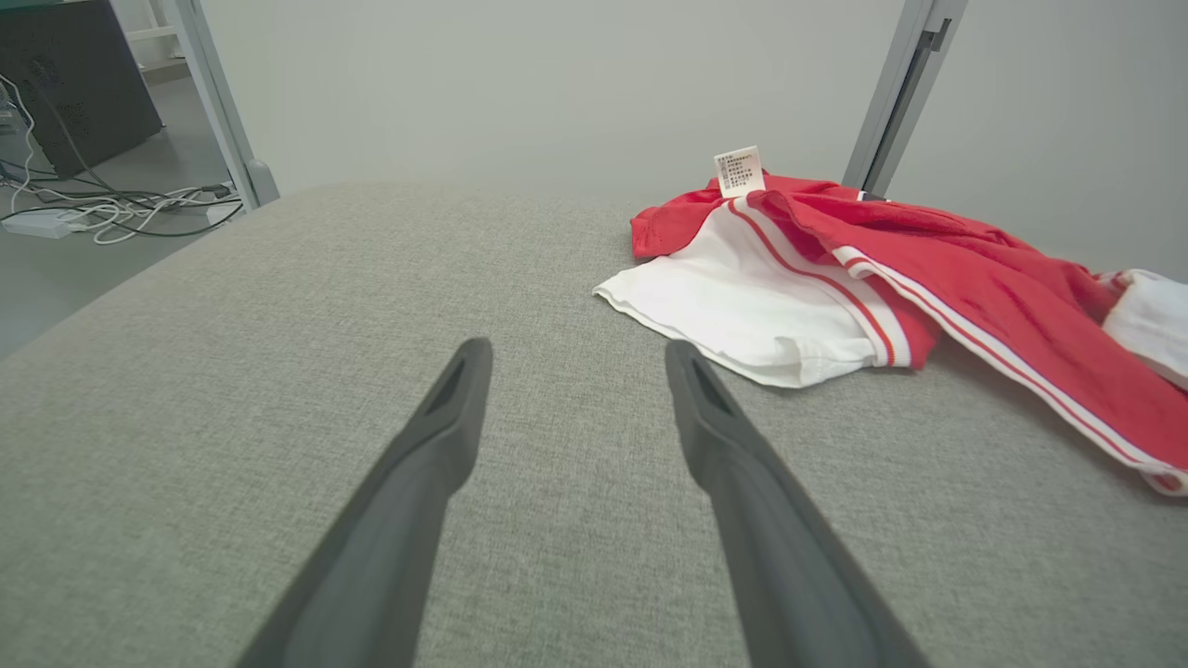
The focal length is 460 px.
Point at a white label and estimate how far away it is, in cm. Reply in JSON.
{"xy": [740, 170], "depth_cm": 28.4}
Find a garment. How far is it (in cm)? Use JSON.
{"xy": [959, 279], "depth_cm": 22.1}
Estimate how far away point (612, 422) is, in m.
0.19
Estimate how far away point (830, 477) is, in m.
0.17
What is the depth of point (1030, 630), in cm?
13.2
